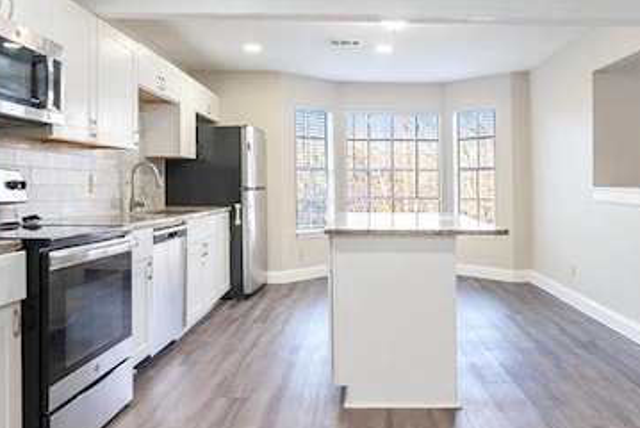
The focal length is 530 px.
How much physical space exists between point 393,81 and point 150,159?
3.26 meters

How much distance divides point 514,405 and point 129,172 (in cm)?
348

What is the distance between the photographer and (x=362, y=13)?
3.31 m

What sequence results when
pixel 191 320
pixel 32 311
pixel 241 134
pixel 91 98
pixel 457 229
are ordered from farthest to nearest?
pixel 241 134
pixel 191 320
pixel 91 98
pixel 457 229
pixel 32 311

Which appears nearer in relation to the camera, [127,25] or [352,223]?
[352,223]

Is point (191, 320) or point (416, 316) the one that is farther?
point (191, 320)

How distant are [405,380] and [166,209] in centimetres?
280

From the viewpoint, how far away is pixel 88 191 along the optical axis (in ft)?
12.8

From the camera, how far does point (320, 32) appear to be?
4640 mm

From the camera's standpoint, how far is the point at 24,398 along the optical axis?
2.23 m

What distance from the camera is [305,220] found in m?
6.80

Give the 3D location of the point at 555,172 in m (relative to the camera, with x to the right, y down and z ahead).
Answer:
(2.53, -0.45, 5.43)

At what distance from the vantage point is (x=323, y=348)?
391 cm

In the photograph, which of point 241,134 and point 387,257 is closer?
point 387,257

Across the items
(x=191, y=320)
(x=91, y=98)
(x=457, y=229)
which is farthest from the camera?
(x=191, y=320)

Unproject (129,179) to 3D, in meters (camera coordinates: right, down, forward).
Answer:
(-1.55, -0.30, 4.62)

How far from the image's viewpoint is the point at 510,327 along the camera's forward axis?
4.31 m

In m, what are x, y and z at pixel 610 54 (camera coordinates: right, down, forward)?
(2.39, -1.31, 4.08)

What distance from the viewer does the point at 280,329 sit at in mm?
4459

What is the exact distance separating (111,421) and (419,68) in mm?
4757

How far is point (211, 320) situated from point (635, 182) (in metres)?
4.02

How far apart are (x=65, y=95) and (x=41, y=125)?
26cm

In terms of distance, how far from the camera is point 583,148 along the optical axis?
4718 millimetres
